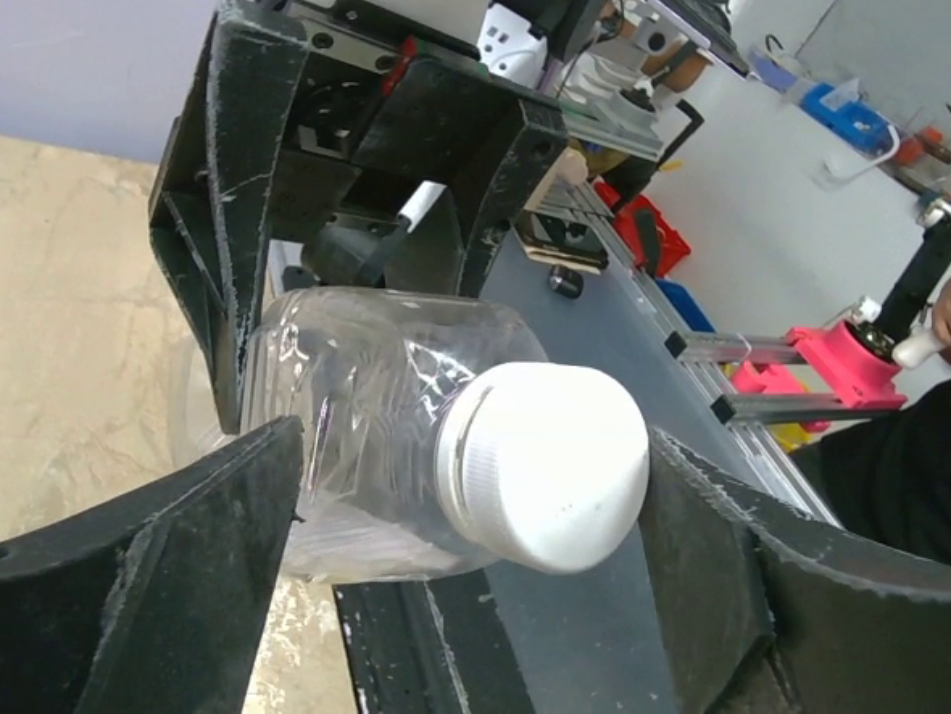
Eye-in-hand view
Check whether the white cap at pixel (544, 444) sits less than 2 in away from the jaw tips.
Yes.

